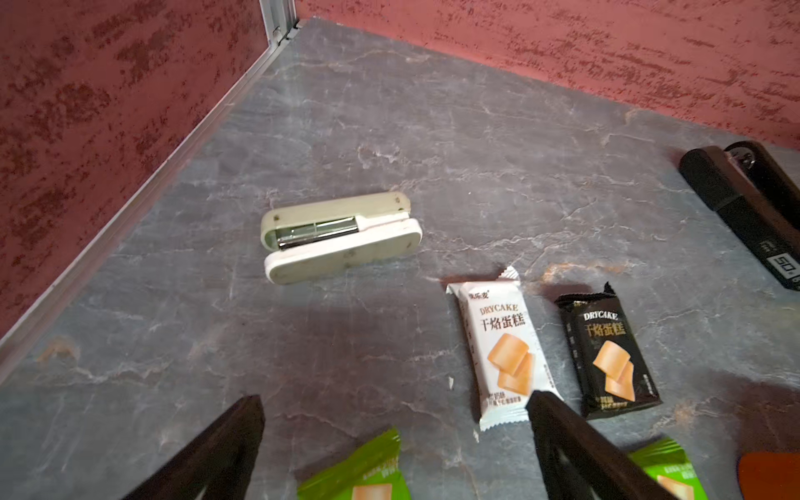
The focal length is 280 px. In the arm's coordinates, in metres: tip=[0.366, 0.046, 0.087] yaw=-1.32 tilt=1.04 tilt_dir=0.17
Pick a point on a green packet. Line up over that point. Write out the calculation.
Green packet: pixel (353, 476)
Spot straight below the gripper: (379, 420)
Offset right in the image ≈ -0.013 m
Offset up in the image ≈ -0.022 m
Image right, in the arm's axes = (cos(yaw), sin(yaw)) = (cos(-1.32), sin(-1.32)) = (0.248, -0.969)
Image up, in the arm's axes = (-sin(yaw), cos(yaw)) = (0.969, 0.248)
Move = offset right · image right + offset up · image up = -0.013 · (0.248, -0.969) + (-0.022) · (0.969, 0.248) = (-0.025, 0.007) m
Goal = tip + move = (0.366, 0.046) + (-0.025, 0.007) = (0.341, 0.053) m
Distance to move = √((-0.025)² + 0.007²) = 0.026 m
Lined up before the move (within 0.02 m)? 0.026 ≥ 0.02, so no
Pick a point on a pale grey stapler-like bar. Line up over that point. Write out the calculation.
Pale grey stapler-like bar: pixel (342, 236)
Spot straight below the gripper: (379, 420)
Offset right in the image ≈ -0.029 m
Offset up in the image ≈ 0.094 m
Image right, in the arm's axes = (cos(yaw), sin(yaw)) = (cos(-1.32), sin(-1.32)) = (0.248, -0.969)
Image up, in the arm's axes = (-sin(yaw), cos(yaw)) = (0.969, 0.248)
Move = offset right · image right + offset up · image up = -0.029 · (0.248, -0.969) + 0.094 · (0.969, 0.248) = (0.084, 0.051) m
Goal = tip + move = (0.366, 0.046) + (0.084, 0.051) = (0.450, 0.097) m
Distance to move = √(0.084² + 0.051²) = 0.098 m
Lined up before the move (within 0.02 m)? 0.098 ≥ 0.02, so no
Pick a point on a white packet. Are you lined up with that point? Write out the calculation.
White packet: pixel (497, 346)
Spot straight below the gripper: (379, 420)
Offset right in the image ≈ 0.070 m
Offset up in the image ≈ 0.036 m
Image right, in the arm's axes = (cos(yaw), sin(yaw)) = (cos(-1.32), sin(-1.32)) = (0.248, -0.969)
Image up, in the arm's axes = (-sin(yaw), cos(yaw)) = (0.969, 0.248)
Move = offset right · image right + offset up · image up = 0.070 · (0.248, -0.969) + 0.036 · (0.969, 0.248) = (0.052, -0.059) m
Goal = tip + move = (0.366, 0.046) + (0.052, -0.059) = (0.418, -0.013) m
Distance to move = √(0.052² + (-0.059)²) = 0.079 m
Lined up (within 0.02 m)? 0.079 ≥ 0.02, so no
